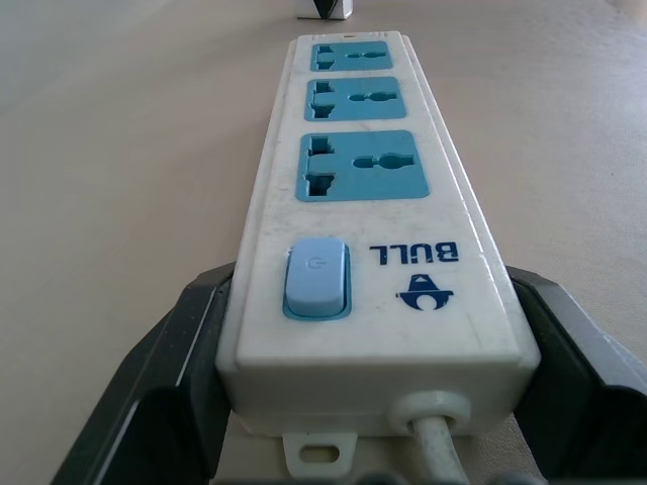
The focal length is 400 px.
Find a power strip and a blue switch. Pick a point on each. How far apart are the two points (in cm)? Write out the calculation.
Power strip: at (376, 320), depth ≈ 7.1 cm
Blue switch: at (317, 267), depth ≈ 7.6 cm
Difference across the image ≈ 1.4 cm
Depth difference = 7.6 − 7.1 = 0.5 cm
Straight-line distance = √(difference across the image² + depth difference²) = √(1.4² + 0.5²) = 1.5 cm
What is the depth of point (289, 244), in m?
0.085
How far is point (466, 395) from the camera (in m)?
0.071
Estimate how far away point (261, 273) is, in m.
0.080
